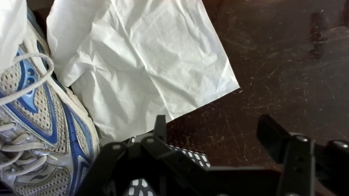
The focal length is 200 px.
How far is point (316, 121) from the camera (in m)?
0.285
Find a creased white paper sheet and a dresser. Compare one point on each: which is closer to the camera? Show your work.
Creased white paper sheet: at (147, 65), depth ~ 24.4 cm
Dresser: at (275, 81), depth ~ 27.0 cm
Comparison: 24.4 < 27.0
Answer: creased white paper sheet
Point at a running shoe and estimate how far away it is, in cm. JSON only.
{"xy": [54, 122], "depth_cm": 20.8}
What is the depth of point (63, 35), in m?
0.237
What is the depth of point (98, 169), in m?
0.093
